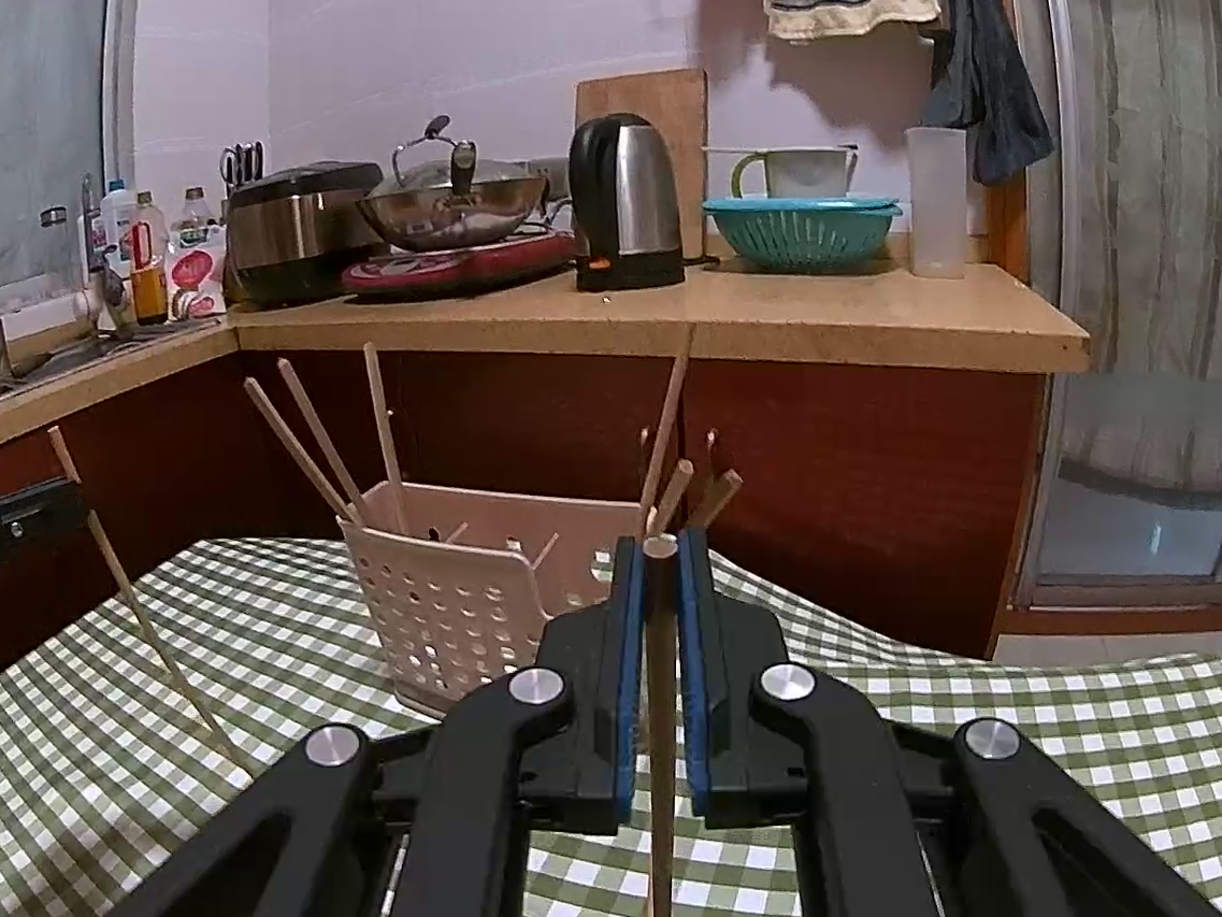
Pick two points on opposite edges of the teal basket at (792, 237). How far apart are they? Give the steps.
Actual size ≈ 23.4 cm
Edges: (722, 234), (885, 235)
Size in pixels = √((885 − 722)² + (235 − 234)²) = 163 px
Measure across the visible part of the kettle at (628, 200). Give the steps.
Actual size ≈ 13.6 cm
Edges: (572, 205), (676, 196)
Size in pixels = √((676 − 572)² + (205 − 196)²) = 104 px
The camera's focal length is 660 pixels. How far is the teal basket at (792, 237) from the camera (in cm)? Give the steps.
Distance from the camera = focal length × actual size / size in pixels = 660 × 23.4 / 163 = 94.7 cm
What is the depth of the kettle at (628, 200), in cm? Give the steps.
Distance from the camera = focal length × actual size / size in pixels = 660 × 13.6 / 104 = 86.3 cm
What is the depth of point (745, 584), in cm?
60.2
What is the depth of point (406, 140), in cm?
132.7
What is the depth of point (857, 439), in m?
0.632
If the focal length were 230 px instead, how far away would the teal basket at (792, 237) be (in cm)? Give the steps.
Distance from the camera = focal length × actual size / size in pixels = 230 × 23.4 / 163 = 33.0 cm
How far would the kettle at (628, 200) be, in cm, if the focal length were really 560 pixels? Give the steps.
Distance from the camera = focal length × actual size / size in pixels = 560 × 13.6 / 104 = 73.2 cm
